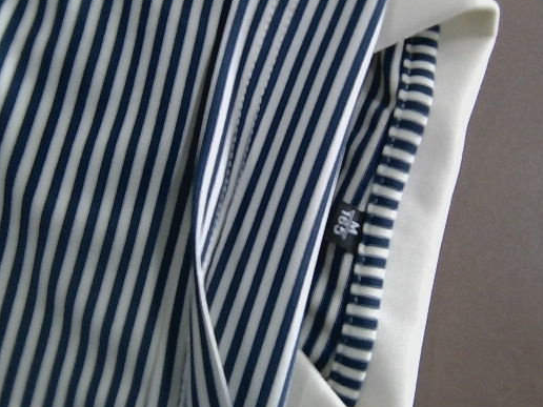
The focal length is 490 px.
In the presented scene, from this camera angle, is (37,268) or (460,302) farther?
(460,302)

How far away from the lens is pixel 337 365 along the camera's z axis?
0.515 feet

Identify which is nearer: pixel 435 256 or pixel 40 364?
pixel 40 364

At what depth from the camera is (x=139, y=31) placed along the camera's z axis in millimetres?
153

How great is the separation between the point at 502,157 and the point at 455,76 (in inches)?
1.53

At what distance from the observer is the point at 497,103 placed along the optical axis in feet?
0.613

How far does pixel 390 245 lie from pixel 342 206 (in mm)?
22

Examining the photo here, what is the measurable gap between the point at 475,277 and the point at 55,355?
0.477 feet

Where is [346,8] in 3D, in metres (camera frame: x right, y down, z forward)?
(0.024, -0.062, 0.156)

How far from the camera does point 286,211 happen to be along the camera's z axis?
0.492 feet

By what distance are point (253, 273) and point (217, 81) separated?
6.1 cm

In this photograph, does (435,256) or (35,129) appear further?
(435,256)

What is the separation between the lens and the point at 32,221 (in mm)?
142

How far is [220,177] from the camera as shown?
0.497 feet

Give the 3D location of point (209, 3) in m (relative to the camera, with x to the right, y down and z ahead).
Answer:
(-0.020, -0.065, 0.158)

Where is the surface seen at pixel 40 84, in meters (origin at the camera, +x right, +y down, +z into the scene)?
(-0.070, -0.036, 0.145)

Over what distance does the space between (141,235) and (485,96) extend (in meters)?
0.135

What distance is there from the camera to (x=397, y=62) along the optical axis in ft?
0.546

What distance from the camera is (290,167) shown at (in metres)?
0.151

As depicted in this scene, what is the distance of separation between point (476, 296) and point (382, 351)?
4.7cm

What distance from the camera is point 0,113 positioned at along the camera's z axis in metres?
0.139
